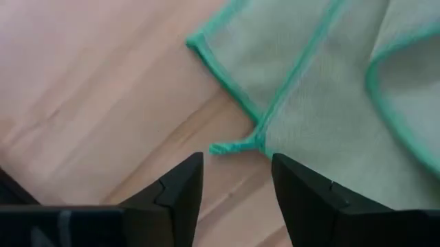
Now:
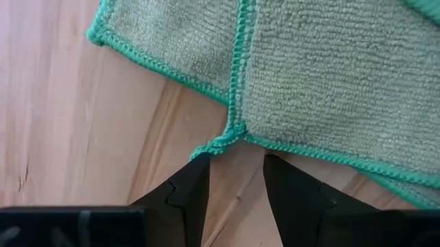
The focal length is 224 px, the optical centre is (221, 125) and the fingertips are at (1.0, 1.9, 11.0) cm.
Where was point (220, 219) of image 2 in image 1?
[208, 208]
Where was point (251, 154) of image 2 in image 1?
[254, 163]
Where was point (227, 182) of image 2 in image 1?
[224, 180]
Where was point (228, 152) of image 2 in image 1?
[237, 158]
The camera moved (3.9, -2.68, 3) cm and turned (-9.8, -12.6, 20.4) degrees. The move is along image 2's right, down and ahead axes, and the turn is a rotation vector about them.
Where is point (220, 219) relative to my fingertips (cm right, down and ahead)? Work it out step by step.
Same point in image 1: (208, 208)
Lens distortion: small
Corrected for the turn = (208, 208) rotated by (9.8, 12.6, -20.4) degrees = (279, 159)
Parallax in y = 159 - 219 = -60 px
Pixels from centre = 159 - 125 = 34 px
Depth = (focal length × move down - pixels from centre × move ahead) / parallax = (224 × (-2.68) - 34 × 3) / (-60) = (-600.32 - 102) / (-60) = -702.32 / (-60) = 11.7 cm
Right of the camera = (x - centre x) × depth / focal length = (220 - 221) × 11.7 / 224 = -0.1 cm
Down from the camera = (y - centre y) × depth / focal length = (219 - 125) × 11.7 / 224 = 4.9 cm
From the fingertips = (right, down, depth) - fingertips = (-0.1, 4.9, 11.7) - (1.0, 1.9, 11.0) = (-1.1, 3.0, 0.7) cm
Between the fingers? no
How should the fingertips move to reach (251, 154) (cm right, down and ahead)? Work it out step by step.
Same point in image 1: (254, 163)
Lens distortion: small
Corrected for the turn = (254, 163) rotated by (9.8, 12.6, -20.4) degrees = (311, 103)
Parallax in x = 311 - 251 = 60 px
Pixels from centre = 311 - 221 = 90 px
Depth = (focal length × move right - pixels from centre × move ahead) / parallax = (224 × 3.9 - 90 × 3) / 60 = (873.6 - 270) / 60 = 603.6 / 60 = 10.1 cm
Right of the camera = (x - centre x) × depth / focal length = (251 - 221) × 10.1 / 224 = 1.4 cm
Down from the camera = (y - centre y) × depth / focal length = (154 - 125) × 10.1 / 224 = 1.3 cm
From the fingertips = (right, down, depth) - fingertips = (1.4, 1.3, 10.1) - (1.0, 1.9, 11.0) = (0.4, -0.6, -0.9) cm
Between the fingers? yes
